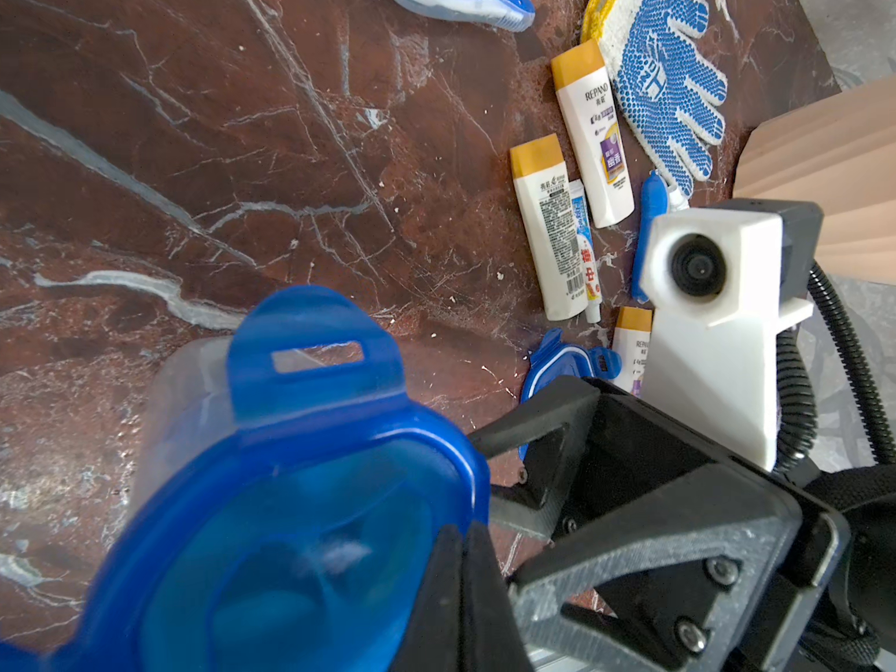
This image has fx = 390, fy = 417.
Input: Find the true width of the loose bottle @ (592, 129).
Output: 37 mm
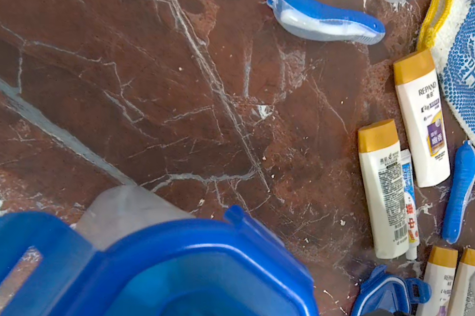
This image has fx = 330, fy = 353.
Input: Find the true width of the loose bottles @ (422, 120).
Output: 37 mm
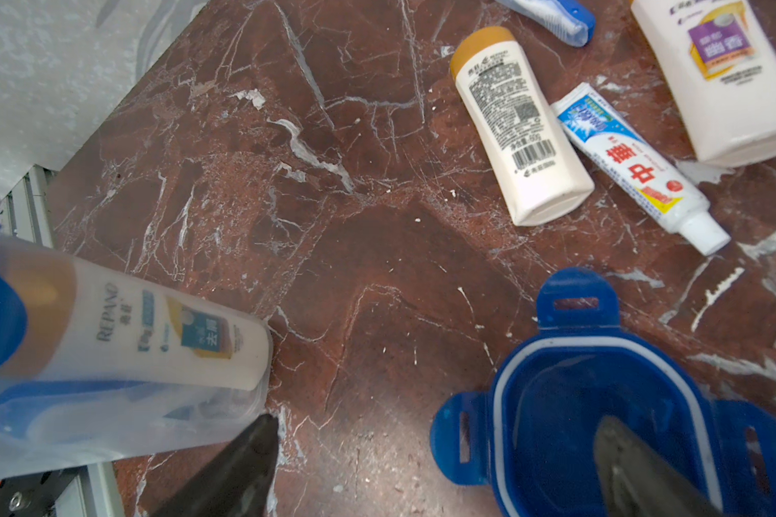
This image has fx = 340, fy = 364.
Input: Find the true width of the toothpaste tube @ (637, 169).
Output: 21 mm
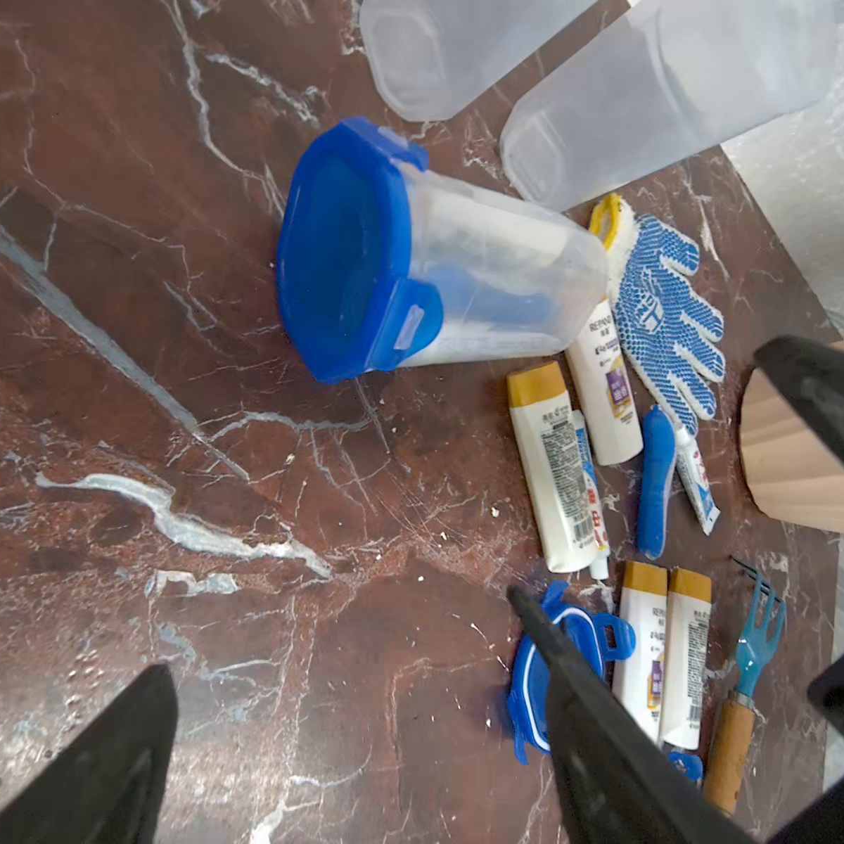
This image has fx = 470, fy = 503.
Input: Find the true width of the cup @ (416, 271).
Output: 78 mm
